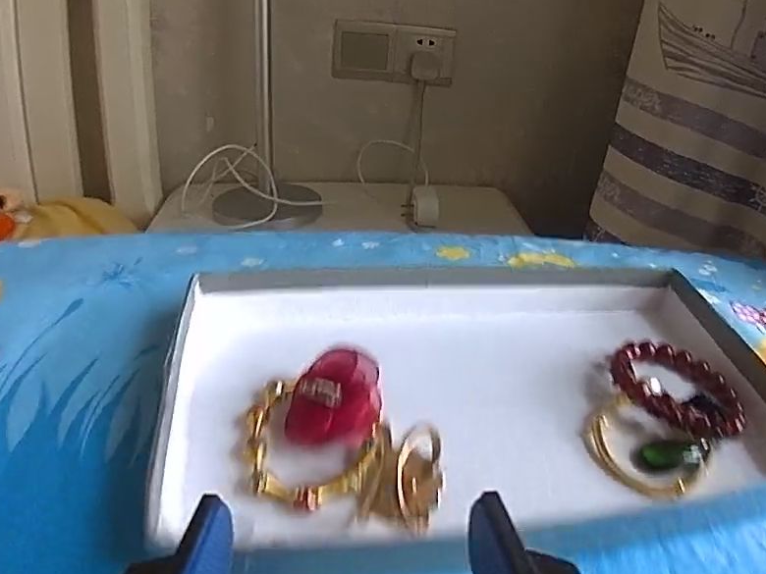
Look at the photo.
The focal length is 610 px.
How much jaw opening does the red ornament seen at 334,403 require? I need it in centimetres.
3.6
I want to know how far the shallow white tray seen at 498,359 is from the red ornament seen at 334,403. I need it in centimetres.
10.6
